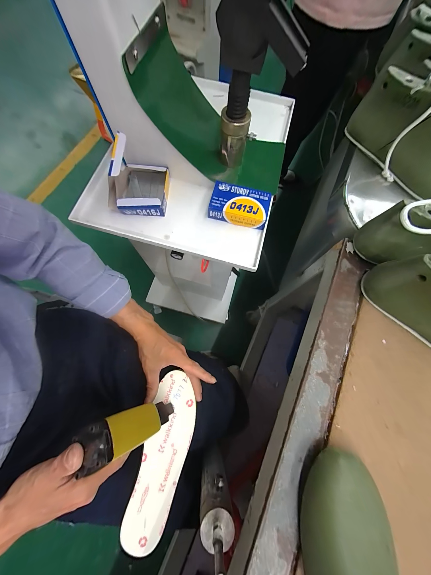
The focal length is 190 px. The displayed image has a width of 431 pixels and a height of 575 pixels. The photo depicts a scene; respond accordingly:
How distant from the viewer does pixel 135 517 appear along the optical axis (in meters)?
0.285

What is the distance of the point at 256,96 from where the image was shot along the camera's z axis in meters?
0.523

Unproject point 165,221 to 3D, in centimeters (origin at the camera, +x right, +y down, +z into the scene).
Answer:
(-10.6, -13.8, 40.8)

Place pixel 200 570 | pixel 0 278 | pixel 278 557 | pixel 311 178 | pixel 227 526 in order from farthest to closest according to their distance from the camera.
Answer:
pixel 311 178 → pixel 200 570 → pixel 0 278 → pixel 227 526 → pixel 278 557

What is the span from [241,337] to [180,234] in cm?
68.0

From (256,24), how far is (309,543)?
0.588 metres

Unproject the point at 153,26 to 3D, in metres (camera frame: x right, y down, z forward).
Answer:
(-0.094, -0.395, 0.292)

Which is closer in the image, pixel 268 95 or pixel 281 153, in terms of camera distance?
pixel 281 153

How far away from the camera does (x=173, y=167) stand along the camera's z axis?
15.76 inches

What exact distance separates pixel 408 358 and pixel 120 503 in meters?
0.504

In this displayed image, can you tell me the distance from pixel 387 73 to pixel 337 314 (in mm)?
371

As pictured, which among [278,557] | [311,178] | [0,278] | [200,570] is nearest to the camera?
[278,557]

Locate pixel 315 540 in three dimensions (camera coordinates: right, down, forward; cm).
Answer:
(8.8, 22.3, 17.1)

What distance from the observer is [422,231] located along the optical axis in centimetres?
21.2

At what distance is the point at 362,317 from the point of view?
10.04 inches

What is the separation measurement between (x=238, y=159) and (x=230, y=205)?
0.112 metres

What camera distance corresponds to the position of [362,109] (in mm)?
328

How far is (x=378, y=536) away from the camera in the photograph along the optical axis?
16.1 centimetres

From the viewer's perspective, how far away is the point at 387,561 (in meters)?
0.155

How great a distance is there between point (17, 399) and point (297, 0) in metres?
1.026

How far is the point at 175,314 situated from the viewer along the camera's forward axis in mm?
1013

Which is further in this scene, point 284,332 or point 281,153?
point 284,332

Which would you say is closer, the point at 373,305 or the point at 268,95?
the point at 373,305
